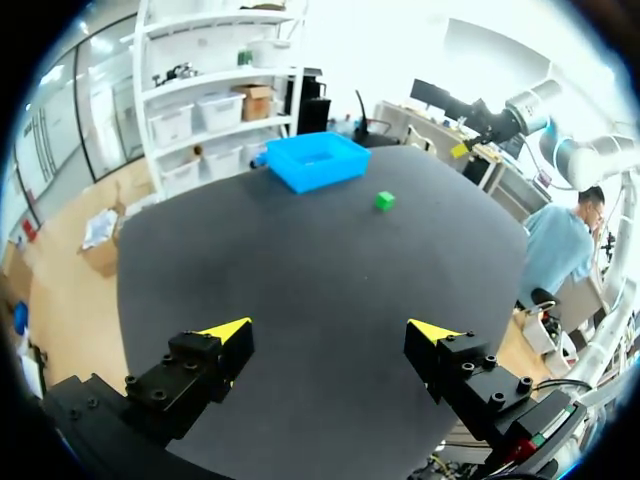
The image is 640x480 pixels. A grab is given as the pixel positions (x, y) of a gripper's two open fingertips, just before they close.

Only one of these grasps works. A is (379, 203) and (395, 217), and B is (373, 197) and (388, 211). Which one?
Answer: B

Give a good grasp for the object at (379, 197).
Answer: [[373, 198], [392, 210]]

